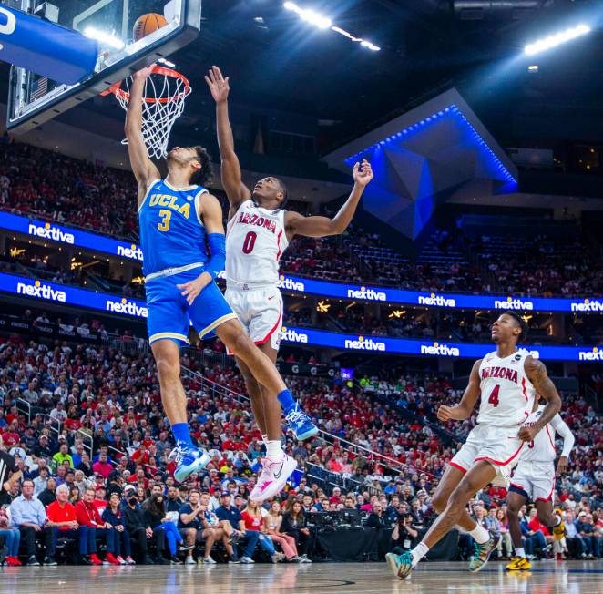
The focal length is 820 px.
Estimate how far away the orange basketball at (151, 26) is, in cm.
798.0
